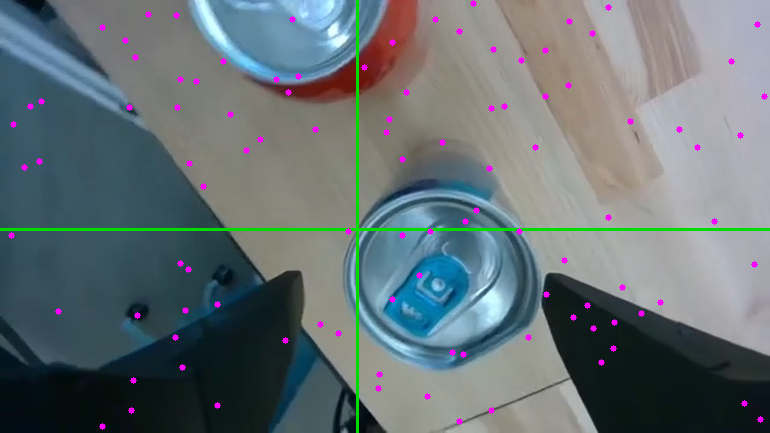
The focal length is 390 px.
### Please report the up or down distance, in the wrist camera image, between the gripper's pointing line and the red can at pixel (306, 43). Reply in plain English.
In gripper coordinates, the vertical delta from the gripper's pointing axis to the red can at pixel (306, 43) is 0.064 m up.

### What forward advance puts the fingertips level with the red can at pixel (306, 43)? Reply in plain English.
In the pointing direction, the distance still to close between the jaws and the red can at pixel (306, 43) is 0.013 m.

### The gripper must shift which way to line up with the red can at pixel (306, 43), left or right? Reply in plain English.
Horizontally, the red can at pixel (306, 43) is offset from the gripper to the left.

